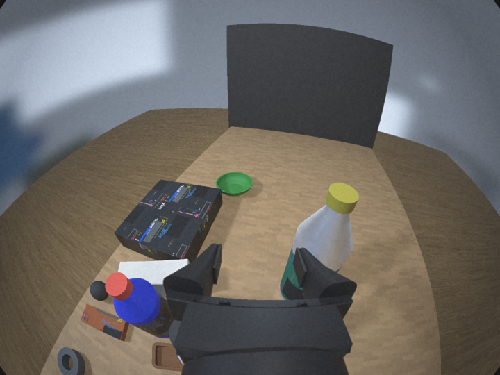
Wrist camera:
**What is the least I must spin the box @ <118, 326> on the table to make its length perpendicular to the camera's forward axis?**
2°

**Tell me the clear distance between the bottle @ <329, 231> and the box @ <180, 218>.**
16.5 centimetres

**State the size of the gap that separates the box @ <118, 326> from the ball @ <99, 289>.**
1.6 centimetres

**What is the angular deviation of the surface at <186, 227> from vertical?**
90°

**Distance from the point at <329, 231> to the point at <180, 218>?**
29.4 centimetres

